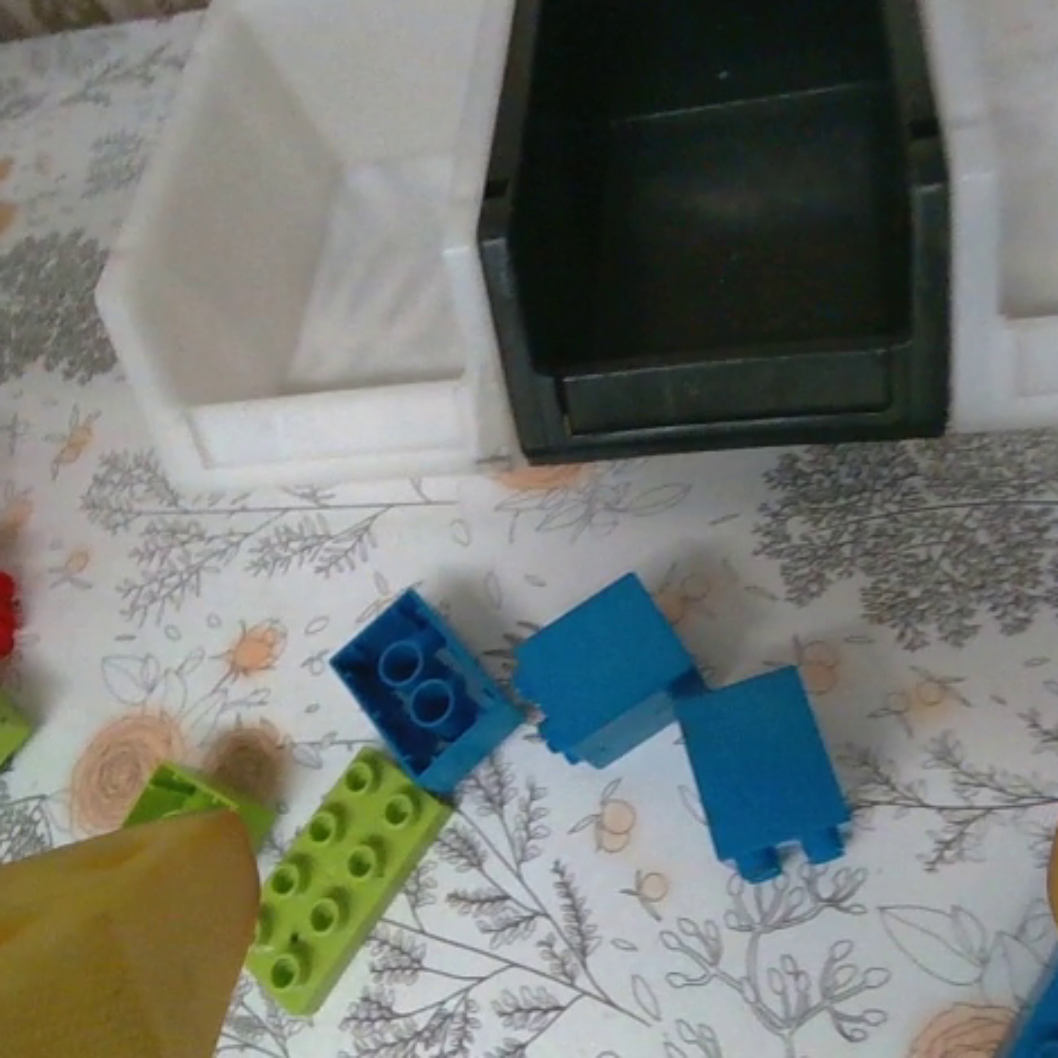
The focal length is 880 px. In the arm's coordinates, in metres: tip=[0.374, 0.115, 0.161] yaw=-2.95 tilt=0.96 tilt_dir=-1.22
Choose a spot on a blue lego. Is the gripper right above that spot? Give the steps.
Blue lego: pixel (438, 709)
Where the gripper would land: (782, 930)
Error right in the image ~ -0.090 m
Error up in the image ~ 0.059 m
Image right, in the arm's axes = (cos(yaw), sin(yaw)) = (cos(-2.95), sin(-2.95)) = (-0.982, -0.190)
Image up, in the arm's axes = (-sin(yaw), cos(yaw)) = (0.190, -0.982)
Move = error right * image right + error up * image up = -0.090 * (-0.982, -0.190) + 0.059 * (0.190, -0.982) = (0.100, -0.041) m
Target = tip + move = (0.374, 0.115) + (0.100, -0.041) = (0.474, 0.074) m
Length of the move = sqrt(0.100**2 + (-0.041)**2) = 0.108 m
Lined up (within 0.02 m)? 0.108 >= 0.02, so no
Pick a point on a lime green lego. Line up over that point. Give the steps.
Lime green lego: pixel (348, 865)
Where the gripper would land: (782, 930)
Error right in the image ~ -0.112 m
Error up in the image ~ 0.019 m
Image right, in the arm's axes = (cos(yaw), sin(yaw)) = (cos(-2.95), sin(-2.95)) = (-0.982, -0.190)
Image up, in the arm's axes = (-sin(yaw), cos(yaw)) = (0.190, -0.982)
Move = error right * image right + error up * image up = -0.112 * (-0.982, -0.190) + 0.019 * (0.190, -0.982) = (0.114, 0.003) m
Target = tip + move = (0.374, 0.115) + (0.114, 0.003) = (0.488, 0.118) m
Length of the move = sqrt(0.114**2 + 0.003**2) = 0.114 m
Lined up before the move (within 0.02 m)? 0.114 >= 0.02, so no
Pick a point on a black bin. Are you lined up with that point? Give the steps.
Black bin: pixel (713, 213)
Where the gripper would land: (782, 930)
Error right in the image ~ -0.002 m
Error up in the image ~ 0.238 m
Image right, in the arm's axes = (cos(yaw), sin(yaw)) = (cos(-2.95), sin(-2.95)) = (-0.982, -0.190)
Image up, in the arm's axes = (-sin(yaw), cos(yaw)) = (0.190, -0.982)
Move = error right * image right + error up * image up = -0.002 * (-0.982, -0.190) + 0.238 * (0.190, -0.982) = (0.047, -0.233) m
Target = tip + move = (0.374, 0.115) + (0.047, -0.233) = (0.421, -0.118) m
Length of the move = sqrt(0.047**2 + (-0.233)**2) = 0.238 m
Lined up (within 0.02 m)? 0.238 >= 0.02, so no
